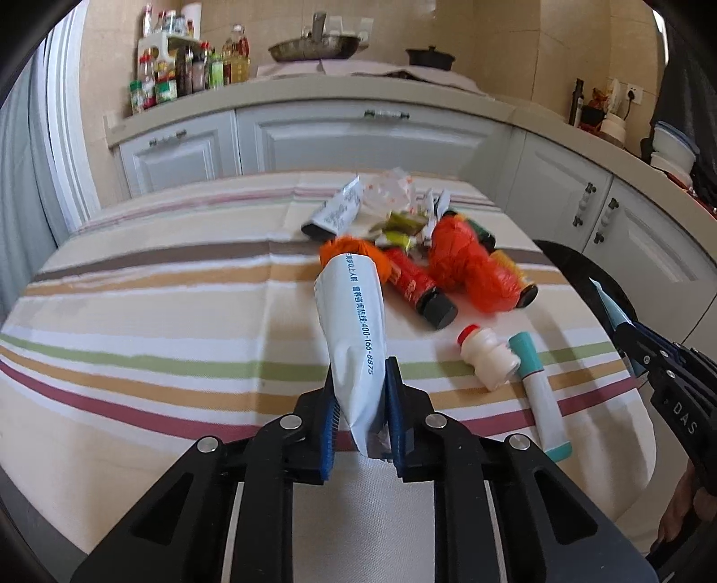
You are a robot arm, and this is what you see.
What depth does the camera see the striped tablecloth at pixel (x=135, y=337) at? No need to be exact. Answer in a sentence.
Its depth is about 154 mm.
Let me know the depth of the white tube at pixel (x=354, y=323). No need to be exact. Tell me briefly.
About 109 mm.
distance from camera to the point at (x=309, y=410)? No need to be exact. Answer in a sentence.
I'd estimate 85 mm.
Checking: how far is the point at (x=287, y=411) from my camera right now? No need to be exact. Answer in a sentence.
The camera is 132 mm from the point at (x=287, y=411).
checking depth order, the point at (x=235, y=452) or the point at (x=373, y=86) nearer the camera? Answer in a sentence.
The point at (x=235, y=452) is closer to the camera.
